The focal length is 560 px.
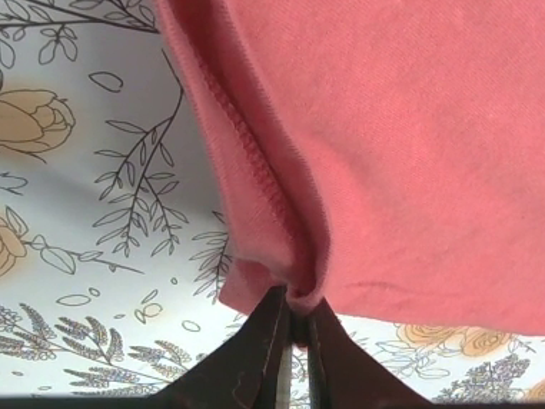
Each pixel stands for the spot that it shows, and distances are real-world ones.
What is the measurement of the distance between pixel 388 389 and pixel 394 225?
0.321 feet

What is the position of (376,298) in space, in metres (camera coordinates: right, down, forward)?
(0.037, 0.033, 0.198)

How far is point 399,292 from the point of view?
0.200 meters

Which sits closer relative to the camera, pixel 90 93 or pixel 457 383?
pixel 90 93

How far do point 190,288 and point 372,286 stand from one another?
63mm

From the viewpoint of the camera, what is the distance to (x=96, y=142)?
0.430 ft

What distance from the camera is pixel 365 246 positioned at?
6.98 inches

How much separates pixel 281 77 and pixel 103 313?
0.090m

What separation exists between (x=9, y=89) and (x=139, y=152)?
31 millimetres

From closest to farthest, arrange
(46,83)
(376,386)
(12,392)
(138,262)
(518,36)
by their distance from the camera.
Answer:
(376,386) < (46,83) < (518,36) < (138,262) < (12,392)

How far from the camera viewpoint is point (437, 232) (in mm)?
181

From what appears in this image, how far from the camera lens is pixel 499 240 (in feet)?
0.633

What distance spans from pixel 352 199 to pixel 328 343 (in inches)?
2.65

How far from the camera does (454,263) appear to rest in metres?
0.195

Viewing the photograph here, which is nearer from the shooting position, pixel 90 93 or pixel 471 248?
pixel 90 93

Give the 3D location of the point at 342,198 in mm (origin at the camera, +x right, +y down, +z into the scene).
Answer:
(20, -2, 160)

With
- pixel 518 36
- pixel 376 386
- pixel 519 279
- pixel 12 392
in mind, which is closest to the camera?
pixel 376 386

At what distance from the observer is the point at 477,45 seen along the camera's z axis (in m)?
0.138

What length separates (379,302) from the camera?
0.657 ft

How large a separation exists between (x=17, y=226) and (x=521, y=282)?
18.0 cm

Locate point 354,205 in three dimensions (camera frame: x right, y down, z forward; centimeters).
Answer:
(2.4, 0.0, 16.4)

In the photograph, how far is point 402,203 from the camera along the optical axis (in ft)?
0.553

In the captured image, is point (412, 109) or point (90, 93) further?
point (412, 109)
